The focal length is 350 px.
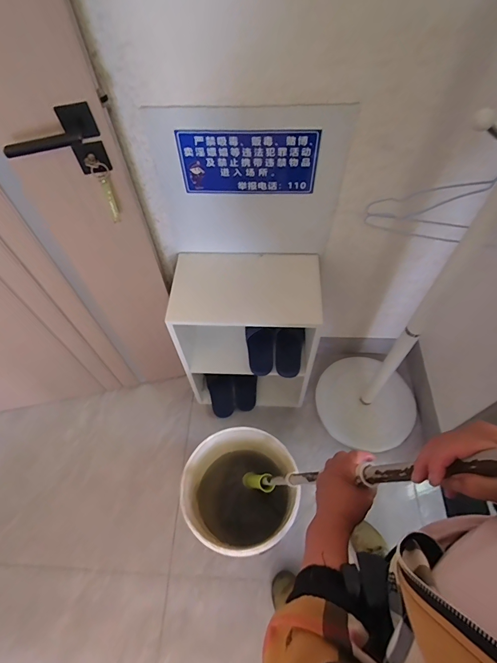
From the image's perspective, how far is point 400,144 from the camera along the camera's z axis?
759mm

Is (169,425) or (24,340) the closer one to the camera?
(24,340)

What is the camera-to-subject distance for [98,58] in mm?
624

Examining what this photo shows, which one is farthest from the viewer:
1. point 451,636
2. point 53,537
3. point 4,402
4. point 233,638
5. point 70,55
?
point 4,402

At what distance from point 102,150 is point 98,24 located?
18.5 centimetres

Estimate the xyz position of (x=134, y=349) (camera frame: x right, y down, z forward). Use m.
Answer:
(-0.403, 0.065, 1.249)

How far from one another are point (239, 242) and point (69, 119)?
0.514m

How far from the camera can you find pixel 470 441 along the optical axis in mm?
335

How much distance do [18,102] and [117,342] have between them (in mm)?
743

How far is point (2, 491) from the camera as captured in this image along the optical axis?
1243 millimetres

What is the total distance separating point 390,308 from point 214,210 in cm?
74.0

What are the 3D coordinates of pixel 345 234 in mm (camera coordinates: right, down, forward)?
(257, -259, 944)

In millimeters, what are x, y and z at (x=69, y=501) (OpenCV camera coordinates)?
(-621, 590, 1231)

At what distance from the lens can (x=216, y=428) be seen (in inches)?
53.45

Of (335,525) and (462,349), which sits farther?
(462,349)

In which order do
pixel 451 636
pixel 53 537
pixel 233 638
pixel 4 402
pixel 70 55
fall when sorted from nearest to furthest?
pixel 451 636 → pixel 70 55 → pixel 233 638 → pixel 53 537 → pixel 4 402

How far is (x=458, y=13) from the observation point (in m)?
0.442

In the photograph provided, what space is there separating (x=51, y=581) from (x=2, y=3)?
138.7 centimetres

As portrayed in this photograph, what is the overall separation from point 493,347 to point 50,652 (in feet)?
5.149

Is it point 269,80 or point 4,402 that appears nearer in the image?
point 269,80

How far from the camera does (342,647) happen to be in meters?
0.299

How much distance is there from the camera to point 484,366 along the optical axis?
3.610 ft

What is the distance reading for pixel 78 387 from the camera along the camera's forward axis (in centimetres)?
138.4
